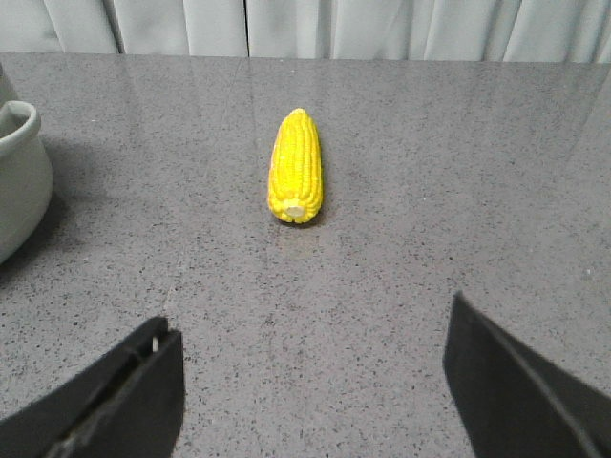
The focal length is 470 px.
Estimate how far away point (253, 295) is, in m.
0.380
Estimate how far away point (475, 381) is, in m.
0.098
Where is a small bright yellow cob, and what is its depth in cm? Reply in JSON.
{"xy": [296, 171], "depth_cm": 43.6}
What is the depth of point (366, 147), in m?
0.543
